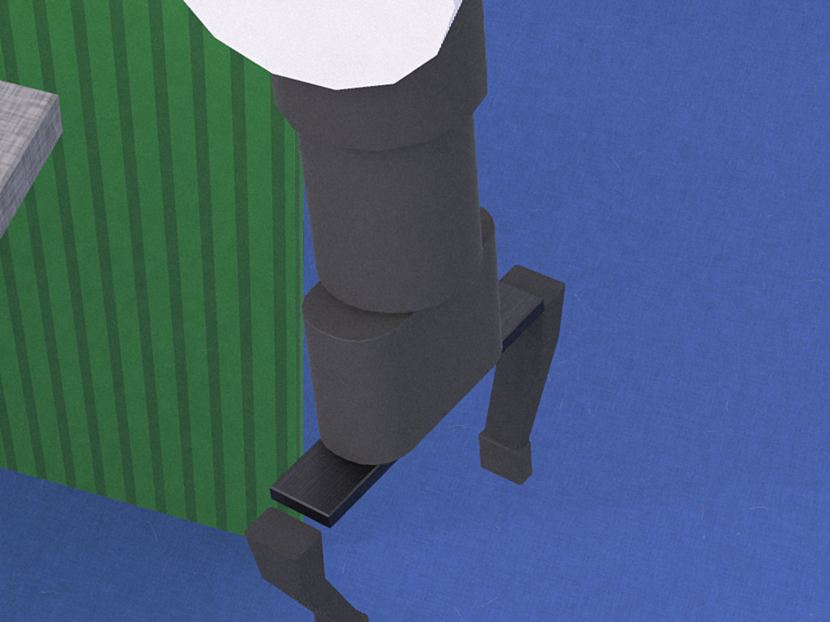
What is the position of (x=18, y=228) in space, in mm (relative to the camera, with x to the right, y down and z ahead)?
(-314, -65, 1696)

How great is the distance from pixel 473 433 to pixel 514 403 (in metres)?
1.280

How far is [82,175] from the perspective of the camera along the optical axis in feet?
5.319

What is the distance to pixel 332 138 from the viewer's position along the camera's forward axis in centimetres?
58.5

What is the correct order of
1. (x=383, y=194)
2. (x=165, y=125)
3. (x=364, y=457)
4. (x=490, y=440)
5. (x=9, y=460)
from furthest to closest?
(x=9, y=460) → (x=165, y=125) → (x=490, y=440) → (x=364, y=457) → (x=383, y=194)

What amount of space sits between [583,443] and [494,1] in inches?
24.14

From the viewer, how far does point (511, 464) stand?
0.753 metres

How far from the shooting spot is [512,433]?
0.748 metres

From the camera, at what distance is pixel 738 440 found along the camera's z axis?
2.030 m

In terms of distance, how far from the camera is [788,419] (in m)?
2.049

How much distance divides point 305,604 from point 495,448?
10.9 cm

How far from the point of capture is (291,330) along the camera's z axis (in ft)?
5.540

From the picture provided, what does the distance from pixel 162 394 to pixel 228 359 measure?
96 millimetres

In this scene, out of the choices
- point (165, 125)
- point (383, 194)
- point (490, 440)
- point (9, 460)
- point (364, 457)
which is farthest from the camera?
point (9, 460)

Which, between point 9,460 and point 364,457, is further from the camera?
point 9,460

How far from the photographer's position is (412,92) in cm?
57.4

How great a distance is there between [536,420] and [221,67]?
0.662 metres

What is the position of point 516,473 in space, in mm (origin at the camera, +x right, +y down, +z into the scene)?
(36, 57, 754)

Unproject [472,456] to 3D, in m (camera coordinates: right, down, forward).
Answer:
(0.054, 0.136, 2.006)

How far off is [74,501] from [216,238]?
16.87 inches

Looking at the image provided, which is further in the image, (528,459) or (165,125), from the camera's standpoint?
(165,125)

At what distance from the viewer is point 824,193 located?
2238 mm
